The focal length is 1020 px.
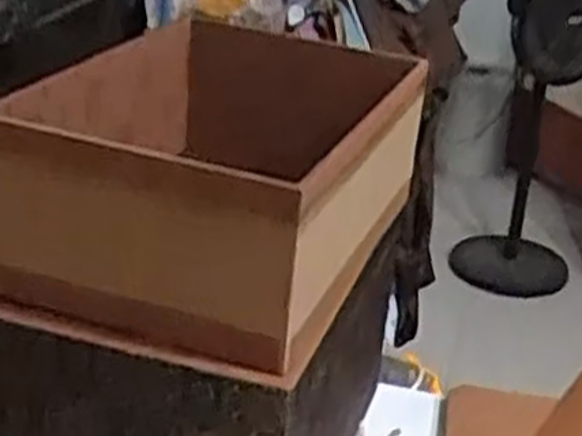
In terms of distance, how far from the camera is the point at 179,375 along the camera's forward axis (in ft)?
2.267

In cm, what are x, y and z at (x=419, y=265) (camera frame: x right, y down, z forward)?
(26.2, 9.6, 207.5)

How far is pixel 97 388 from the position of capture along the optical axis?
0.727m

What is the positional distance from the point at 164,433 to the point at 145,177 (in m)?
0.191

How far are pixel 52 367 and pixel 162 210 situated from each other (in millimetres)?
151

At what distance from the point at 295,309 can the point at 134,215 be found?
13.3cm

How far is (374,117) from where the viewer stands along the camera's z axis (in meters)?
0.778

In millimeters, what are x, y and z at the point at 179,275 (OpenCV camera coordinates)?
(-81, 42, 738)

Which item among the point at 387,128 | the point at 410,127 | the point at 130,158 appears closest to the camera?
the point at 130,158

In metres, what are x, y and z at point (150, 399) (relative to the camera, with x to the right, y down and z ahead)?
(-0.098, 0.127, 0.713)

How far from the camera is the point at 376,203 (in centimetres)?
83.9

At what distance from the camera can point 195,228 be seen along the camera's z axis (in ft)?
2.305

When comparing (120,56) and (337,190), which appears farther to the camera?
(120,56)

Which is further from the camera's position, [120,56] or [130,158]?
[120,56]

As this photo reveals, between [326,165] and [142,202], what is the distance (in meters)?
0.124

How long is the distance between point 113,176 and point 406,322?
5.162 ft

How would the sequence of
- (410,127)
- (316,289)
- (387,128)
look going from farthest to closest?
(410,127), (387,128), (316,289)

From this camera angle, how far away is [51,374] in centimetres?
73.8

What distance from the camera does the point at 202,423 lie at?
2.304 ft

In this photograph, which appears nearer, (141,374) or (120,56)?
(141,374)

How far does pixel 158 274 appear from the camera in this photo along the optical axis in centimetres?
73.4

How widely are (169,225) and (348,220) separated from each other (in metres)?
0.141

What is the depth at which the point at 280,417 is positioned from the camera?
688 millimetres
